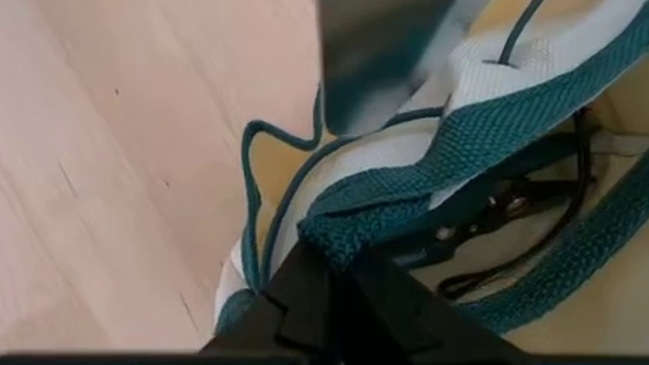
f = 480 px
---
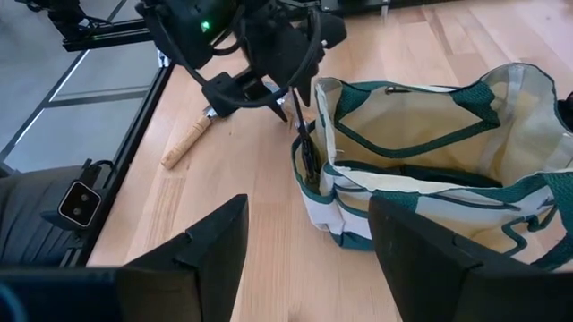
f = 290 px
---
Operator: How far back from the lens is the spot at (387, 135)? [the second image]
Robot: 11.2 in
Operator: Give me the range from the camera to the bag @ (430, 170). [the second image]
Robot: 12.0 in
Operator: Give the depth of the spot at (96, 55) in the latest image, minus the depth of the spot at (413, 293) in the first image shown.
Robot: 92.9 in
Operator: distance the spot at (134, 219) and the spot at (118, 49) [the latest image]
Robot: 102.3 in
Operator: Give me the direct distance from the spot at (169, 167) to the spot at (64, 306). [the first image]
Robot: 3.0 in
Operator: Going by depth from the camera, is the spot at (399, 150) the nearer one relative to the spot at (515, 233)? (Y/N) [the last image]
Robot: N
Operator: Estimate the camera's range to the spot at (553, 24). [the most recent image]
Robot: 17.7 in
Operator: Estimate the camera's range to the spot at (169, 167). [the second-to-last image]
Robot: 8.6 in
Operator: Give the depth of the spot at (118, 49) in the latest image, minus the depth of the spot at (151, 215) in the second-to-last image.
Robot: 87.1 in
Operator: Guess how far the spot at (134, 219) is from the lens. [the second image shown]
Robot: 14.0 in
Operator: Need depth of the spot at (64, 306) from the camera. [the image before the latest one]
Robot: 8.2 in
